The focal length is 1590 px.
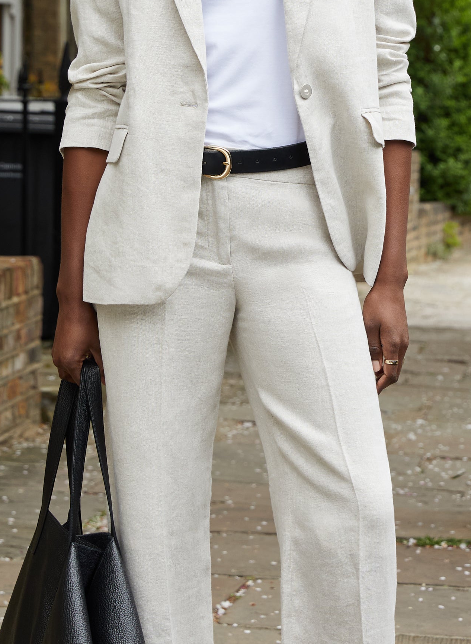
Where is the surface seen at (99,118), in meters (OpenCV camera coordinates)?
(-0.22, -0.34, 2.63)

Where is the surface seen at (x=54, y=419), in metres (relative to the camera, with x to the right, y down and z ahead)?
(-0.30, 0.16, 2.67)

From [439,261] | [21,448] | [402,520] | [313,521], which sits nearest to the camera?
[313,521]

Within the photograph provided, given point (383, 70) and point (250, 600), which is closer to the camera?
point (383, 70)

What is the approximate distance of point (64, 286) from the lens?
264cm

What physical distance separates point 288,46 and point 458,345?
26.5 ft

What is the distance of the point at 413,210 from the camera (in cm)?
1668

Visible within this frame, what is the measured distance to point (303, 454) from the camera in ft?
8.25

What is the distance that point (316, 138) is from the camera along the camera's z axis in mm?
2498

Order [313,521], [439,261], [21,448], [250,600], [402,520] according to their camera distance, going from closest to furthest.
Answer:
[313,521] → [250,600] → [402,520] → [21,448] → [439,261]

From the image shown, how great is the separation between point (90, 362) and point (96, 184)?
301 millimetres

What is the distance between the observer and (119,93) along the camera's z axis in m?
2.63

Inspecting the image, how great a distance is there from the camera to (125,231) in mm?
2519

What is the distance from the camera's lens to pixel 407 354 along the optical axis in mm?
10006

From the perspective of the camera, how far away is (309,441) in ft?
8.18

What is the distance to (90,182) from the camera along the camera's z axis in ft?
8.62

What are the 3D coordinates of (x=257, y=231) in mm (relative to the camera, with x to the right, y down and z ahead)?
(35, -143, 2511)

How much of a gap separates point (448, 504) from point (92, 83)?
141 inches

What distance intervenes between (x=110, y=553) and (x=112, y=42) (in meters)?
0.83

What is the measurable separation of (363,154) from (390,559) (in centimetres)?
65

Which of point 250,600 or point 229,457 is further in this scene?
point 229,457

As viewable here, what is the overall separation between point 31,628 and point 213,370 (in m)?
0.50

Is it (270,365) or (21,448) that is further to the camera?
(21,448)
